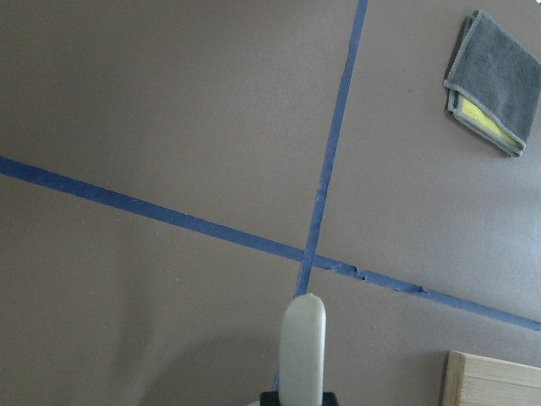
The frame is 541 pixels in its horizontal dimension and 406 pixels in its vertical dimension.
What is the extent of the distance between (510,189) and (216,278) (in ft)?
1.17

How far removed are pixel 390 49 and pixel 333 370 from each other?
0.977 ft

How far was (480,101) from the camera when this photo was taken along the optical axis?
413 mm

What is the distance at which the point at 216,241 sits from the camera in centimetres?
28.5

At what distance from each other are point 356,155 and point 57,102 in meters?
0.23

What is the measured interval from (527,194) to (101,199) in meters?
0.46

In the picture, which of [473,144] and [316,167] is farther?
[473,144]

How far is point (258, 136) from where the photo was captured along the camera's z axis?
307 mm

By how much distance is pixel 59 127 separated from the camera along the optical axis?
0.804ft

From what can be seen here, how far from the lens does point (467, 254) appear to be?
1.325 ft

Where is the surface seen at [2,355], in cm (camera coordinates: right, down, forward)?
(-15.3, 8.6, 22.3)

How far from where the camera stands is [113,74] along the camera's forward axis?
262mm

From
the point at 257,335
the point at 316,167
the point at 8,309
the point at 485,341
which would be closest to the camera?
the point at 8,309

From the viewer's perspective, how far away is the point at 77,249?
0.24 m

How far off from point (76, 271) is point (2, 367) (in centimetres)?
6.4

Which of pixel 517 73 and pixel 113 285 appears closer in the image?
pixel 113 285

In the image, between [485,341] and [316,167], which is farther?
[485,341]

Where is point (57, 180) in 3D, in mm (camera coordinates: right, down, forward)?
(-132, -15, 243)

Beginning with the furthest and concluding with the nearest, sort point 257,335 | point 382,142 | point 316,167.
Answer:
point 382,142, point 316,167, point 257,335

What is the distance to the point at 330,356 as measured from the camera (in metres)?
0.32

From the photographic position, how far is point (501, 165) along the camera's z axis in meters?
0.44

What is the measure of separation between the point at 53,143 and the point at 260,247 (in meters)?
0.16

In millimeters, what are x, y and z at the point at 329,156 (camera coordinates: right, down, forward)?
(50, -42, 336)
